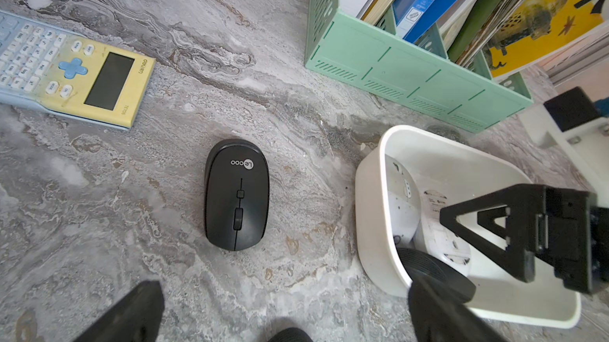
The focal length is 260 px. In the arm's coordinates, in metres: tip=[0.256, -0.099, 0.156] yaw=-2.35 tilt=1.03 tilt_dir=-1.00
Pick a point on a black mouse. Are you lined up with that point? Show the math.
Black mouse: pixel (235, 177)
Spot straight below the gripper: (221, 295)
Gap right in the picture ≈ -0.003 m
Gap up in the picture ≈ 0.083 m
Picture right, in the arm's axes = (cos(yaw), sin(yaw)) = (cos(-2.35), sin(-2.35)) = (-0.703, -0.711)
Picture up, in the arm's axes = (-sin(yaw), cos(yaw)) = (0.711, -0.703)
Move = gap right * picture right + gap up * picture up = -0.003 * (-0.703, -0.711) + 0.083 * (0.711, -0.703) = (0.061, -0.056) m
New position = tip + move = (0.256, -0.099) + (0.061, -0.056) = (0.317, -0.155) m
Distance to move = sqrt(0.061^2 + (-0.056)^2) = 0.083 m
Lined up (within 0.02 m)? 0.083 >= 0.02, so no
